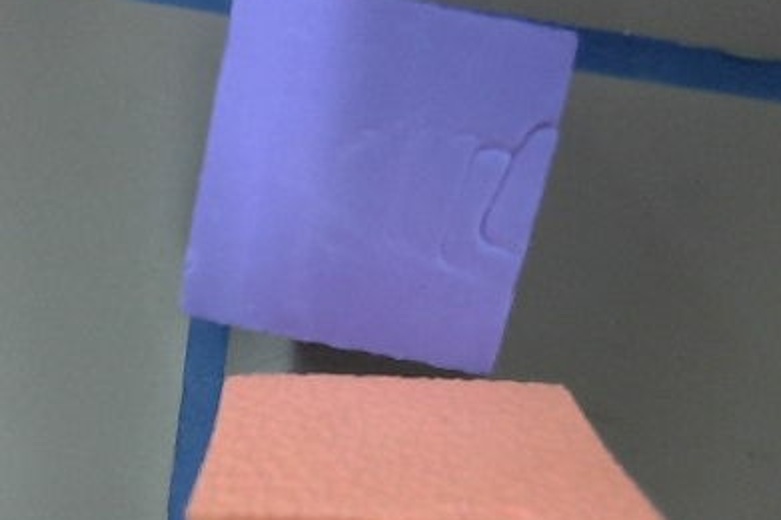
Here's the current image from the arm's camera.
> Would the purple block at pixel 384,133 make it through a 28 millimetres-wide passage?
No
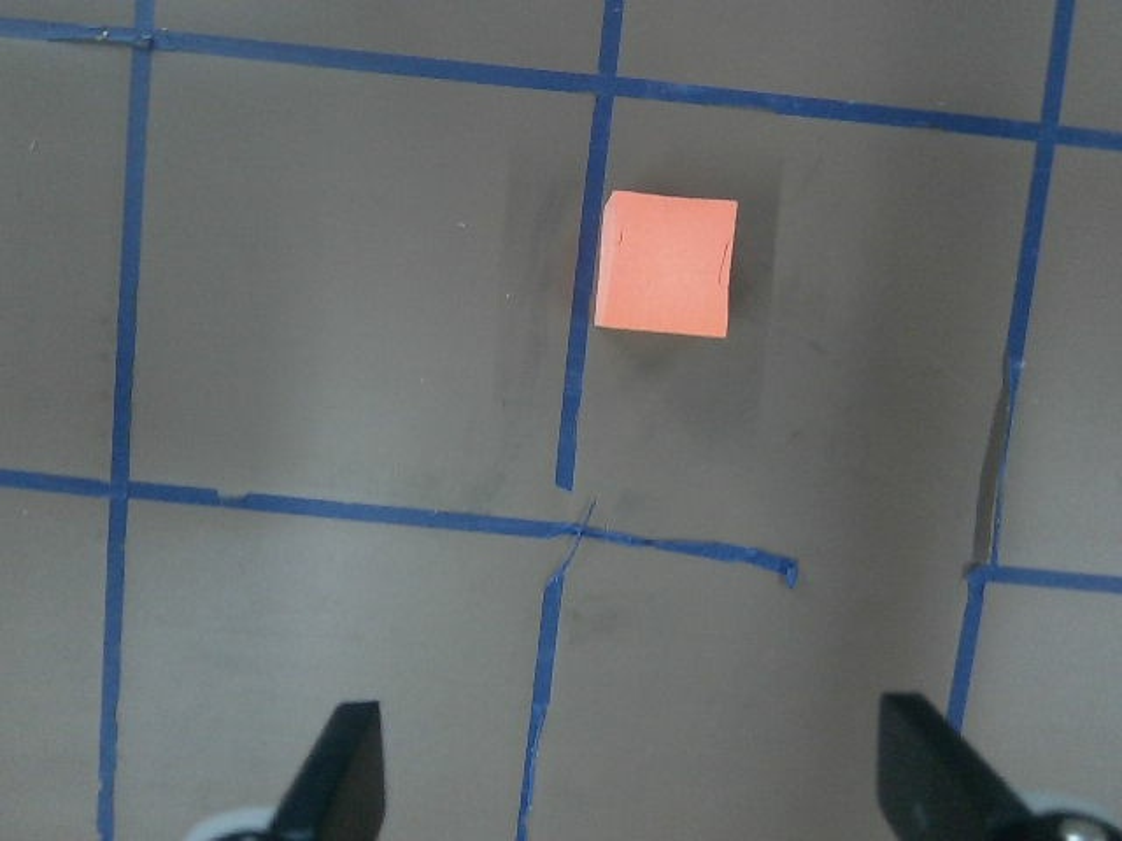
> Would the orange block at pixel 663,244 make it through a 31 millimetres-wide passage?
No
